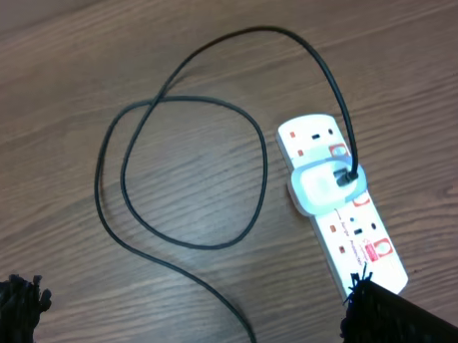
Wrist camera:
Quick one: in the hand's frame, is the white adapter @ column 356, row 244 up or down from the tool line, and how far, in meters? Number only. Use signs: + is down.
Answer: 0.125
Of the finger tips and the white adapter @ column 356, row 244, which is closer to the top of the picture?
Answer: the white adapter @ column 356, row 244
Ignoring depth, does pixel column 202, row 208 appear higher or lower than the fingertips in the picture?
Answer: higher
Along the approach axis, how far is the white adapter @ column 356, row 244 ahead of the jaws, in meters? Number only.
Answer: 0.197
